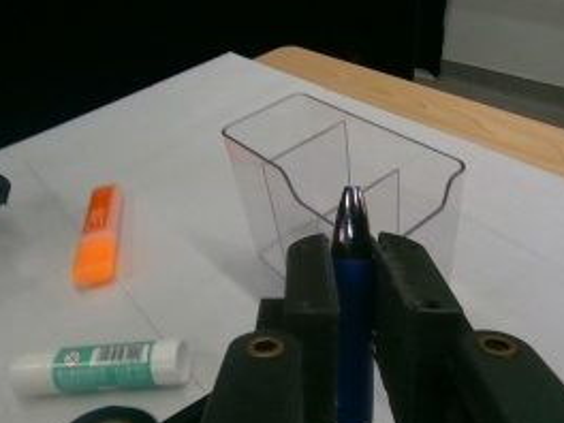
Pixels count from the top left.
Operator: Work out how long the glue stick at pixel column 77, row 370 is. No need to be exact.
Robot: approximately 10 cm
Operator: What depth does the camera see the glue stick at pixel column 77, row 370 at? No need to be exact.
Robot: approximately 25 cm
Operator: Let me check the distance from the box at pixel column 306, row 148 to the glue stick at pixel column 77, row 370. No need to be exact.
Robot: approximately 18 cm
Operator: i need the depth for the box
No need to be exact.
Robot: approximately 27 cm
